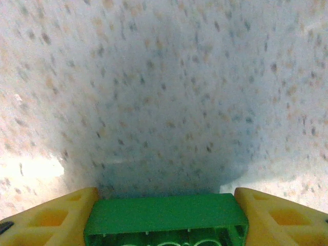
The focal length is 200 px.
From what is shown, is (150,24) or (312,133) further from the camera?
(312,133)

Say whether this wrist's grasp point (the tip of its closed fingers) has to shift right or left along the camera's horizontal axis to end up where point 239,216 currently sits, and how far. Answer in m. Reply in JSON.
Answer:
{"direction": "right", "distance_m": 0.029}

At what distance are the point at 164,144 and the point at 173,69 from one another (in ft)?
0.107

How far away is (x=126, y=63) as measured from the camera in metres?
0.077

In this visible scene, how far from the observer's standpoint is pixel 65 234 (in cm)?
6.4

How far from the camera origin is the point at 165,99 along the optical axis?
3.28 inches

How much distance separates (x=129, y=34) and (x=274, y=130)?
0.253ft

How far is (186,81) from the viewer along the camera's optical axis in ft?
0.268

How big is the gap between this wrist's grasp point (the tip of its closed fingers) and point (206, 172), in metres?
0.023

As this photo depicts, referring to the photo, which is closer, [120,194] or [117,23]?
[117,23]

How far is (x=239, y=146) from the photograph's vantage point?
9.5 centimetres

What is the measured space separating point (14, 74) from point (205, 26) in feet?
0.241

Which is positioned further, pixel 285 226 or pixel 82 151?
pixel 82 151

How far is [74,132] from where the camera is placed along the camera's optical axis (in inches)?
3.30

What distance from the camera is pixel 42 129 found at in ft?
0.268

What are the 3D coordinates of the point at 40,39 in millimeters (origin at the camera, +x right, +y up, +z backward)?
(-44, 30, -71)

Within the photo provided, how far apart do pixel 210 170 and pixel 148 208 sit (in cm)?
3.5

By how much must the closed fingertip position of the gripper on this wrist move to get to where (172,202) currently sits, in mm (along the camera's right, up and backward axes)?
(2, 1, 7)

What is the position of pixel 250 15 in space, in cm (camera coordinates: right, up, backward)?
(3.3, 4.2, -7.6)

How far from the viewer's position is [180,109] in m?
0.086

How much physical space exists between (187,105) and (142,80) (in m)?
0.021

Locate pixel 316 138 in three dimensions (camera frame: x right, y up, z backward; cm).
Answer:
(7.5, -0.7, -9.8)

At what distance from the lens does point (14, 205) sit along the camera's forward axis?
0.303 ft

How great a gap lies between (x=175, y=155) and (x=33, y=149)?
62 millimetres
